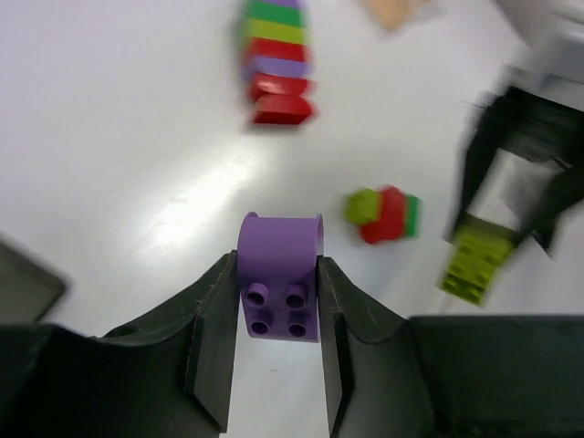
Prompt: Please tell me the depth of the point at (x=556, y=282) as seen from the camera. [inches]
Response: 21.1 inches

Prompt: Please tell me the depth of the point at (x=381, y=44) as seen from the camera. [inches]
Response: 19.1 inches

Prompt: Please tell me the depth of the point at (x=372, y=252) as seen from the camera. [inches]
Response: 15.8 inches

